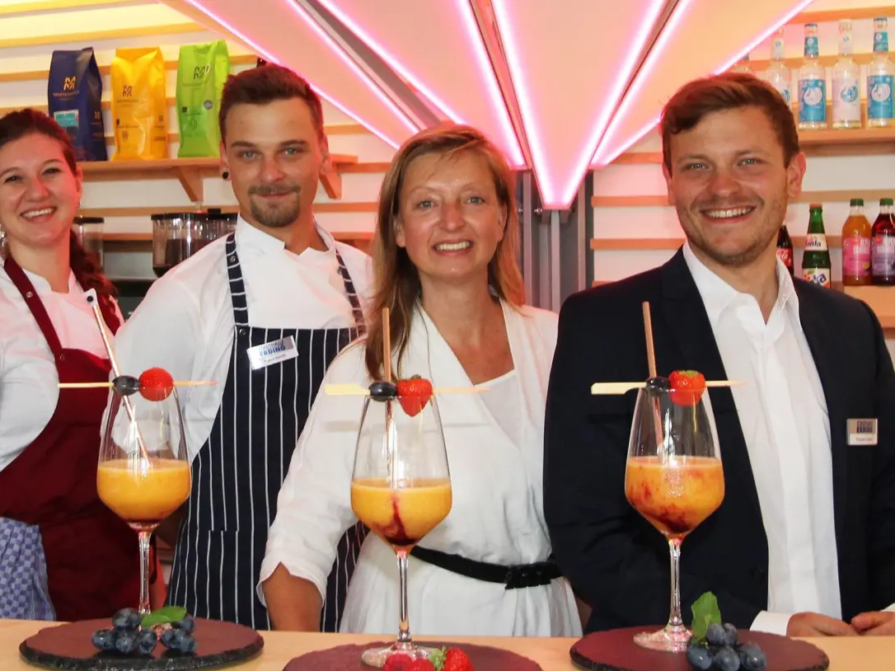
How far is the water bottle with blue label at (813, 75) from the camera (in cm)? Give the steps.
Opposite edges: (812, 23), (811, 128)
Actual size ~ 32.4 cm
Size in pixels = sqrt((812 - 811)**2 + (128 - 23)**2) = 105 px
Focal length ~ 1370 px
Depth = focal length * actual size / size in pixels = 1370 * 32.4 / 105 = 422.7 cm
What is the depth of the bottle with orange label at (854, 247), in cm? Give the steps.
Opposite edges: (855, 198), (856, 286)
Actual size ~ 27.0 cm
Size in pixels = sqrt((856 - 855)**2 + (286 - 198)**2) = 88 px
Depth = focal length * actual size / size in pixels = 1370 * 27.0 / 88 = 420.3 cm
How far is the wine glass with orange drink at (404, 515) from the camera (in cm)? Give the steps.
Opposite edges: (400, 380), (400, 654)
Actual size ~ 33.8 cm
Size in pixels = 654 - 380 = 274 px
Depth = focal length * actual size / size in pixels = 1370 * 33.8 / 274 = 169.0 cm
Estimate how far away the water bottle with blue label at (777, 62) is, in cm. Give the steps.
Opposite edges: (775, 34), (789, 104)
Actual size ~ 22.7 cm
Size in pixels = sqrt((789 - 775)**2 + (104 - 34)**2) = 71 px
Depth = focal length * actual size / size in pixels = 1370 * 22.7 / 71 = 438.0 cm
